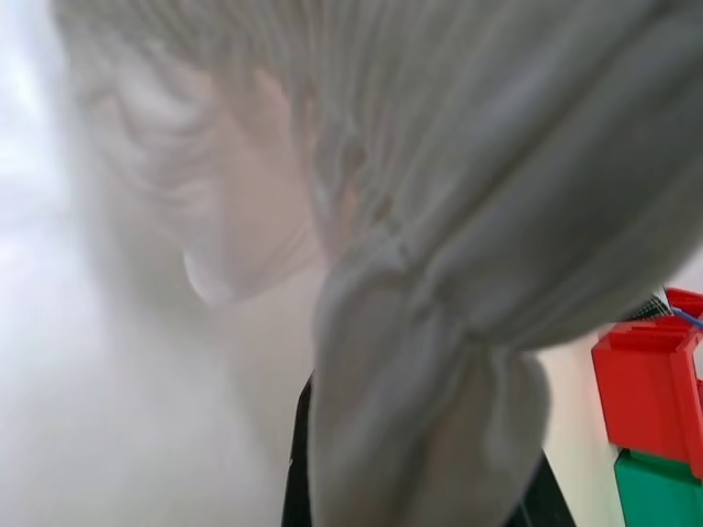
The spot at (645,265) is at a depth of 78mm.
The depth of the spot at (613,209) is 76mm.
The scene depth at the spot at (473,421) is 70mm.
The spot at (611,79) is at a depth of 74mm.
